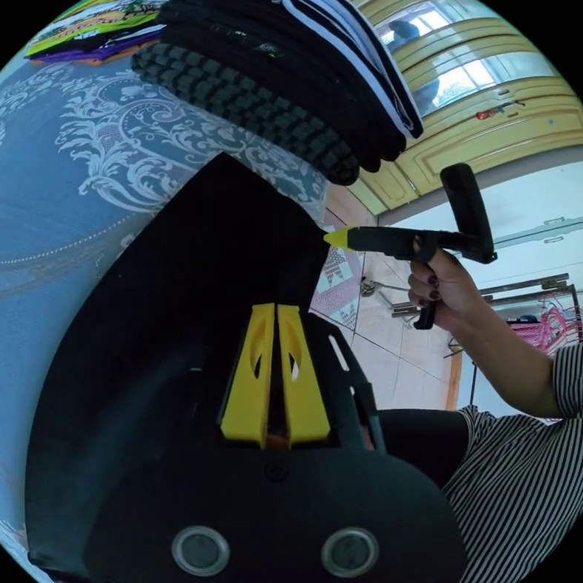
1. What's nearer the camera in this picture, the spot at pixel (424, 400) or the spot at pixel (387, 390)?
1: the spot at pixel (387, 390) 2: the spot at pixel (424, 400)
1: the spot at pixel (387, 390)
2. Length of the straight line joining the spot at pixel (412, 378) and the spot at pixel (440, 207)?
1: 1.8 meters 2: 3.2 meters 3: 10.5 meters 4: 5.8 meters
1: 1.8 meters
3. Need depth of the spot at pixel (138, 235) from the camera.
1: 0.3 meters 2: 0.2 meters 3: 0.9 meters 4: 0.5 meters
2: 0.2 meters
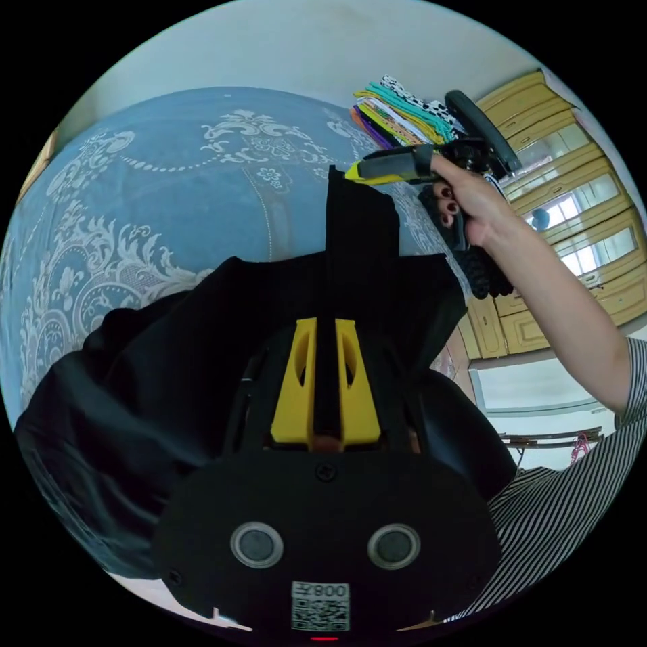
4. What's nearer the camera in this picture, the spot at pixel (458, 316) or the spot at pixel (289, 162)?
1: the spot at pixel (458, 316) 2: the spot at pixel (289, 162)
2: the spot at pixel (289, 162)
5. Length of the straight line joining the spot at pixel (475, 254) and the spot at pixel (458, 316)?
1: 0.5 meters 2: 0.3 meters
2: 0.3 meters
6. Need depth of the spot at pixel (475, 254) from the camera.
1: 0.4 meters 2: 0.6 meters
2: 0.6 meters
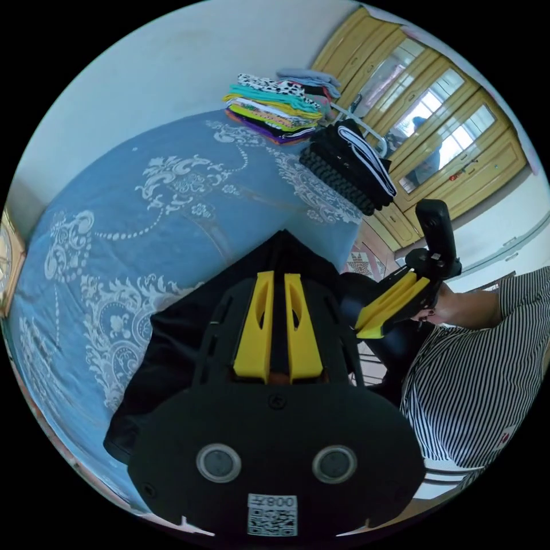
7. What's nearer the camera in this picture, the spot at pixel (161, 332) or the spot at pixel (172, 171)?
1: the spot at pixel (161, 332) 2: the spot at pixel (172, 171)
1: the spot at pixel (161, 332)
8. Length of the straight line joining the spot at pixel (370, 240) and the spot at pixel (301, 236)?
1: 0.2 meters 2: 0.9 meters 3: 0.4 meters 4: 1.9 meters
4: 1.9 meters
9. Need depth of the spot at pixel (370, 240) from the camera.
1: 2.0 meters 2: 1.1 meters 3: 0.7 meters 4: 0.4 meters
1: 2.0 meters
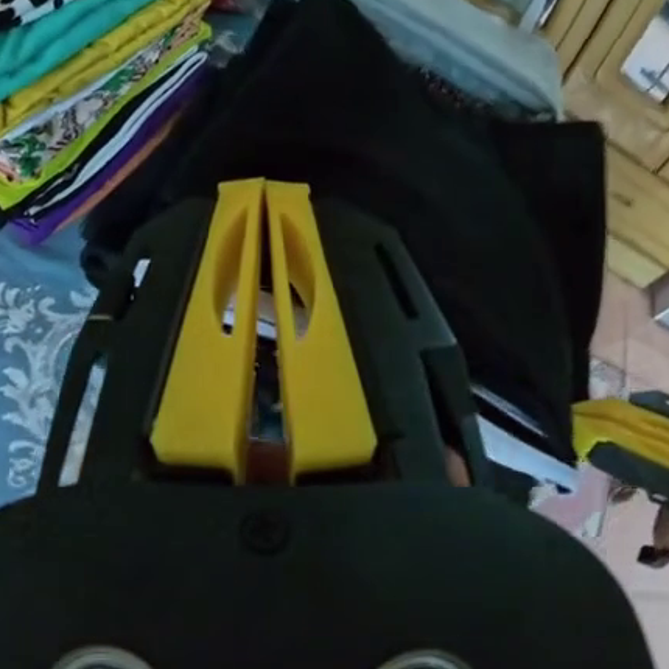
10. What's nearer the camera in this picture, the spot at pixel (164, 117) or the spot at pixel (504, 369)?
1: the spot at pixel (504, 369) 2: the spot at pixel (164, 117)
1: the spot at pixel (504, 369)
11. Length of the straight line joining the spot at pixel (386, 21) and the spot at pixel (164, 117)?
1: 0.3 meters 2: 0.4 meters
2: 0.4 meters
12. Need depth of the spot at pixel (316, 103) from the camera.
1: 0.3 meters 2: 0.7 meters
1: 0.3 meters
